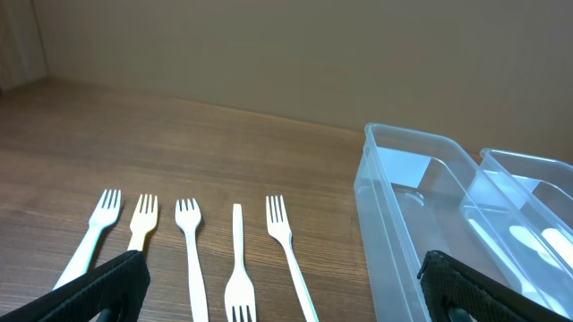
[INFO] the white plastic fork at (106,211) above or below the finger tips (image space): above
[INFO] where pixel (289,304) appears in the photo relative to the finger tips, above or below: below
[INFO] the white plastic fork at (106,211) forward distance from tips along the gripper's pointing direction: 8 inches
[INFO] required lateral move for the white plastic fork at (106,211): left
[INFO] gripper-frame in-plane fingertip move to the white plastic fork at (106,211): left 8 inches and down 5 inches
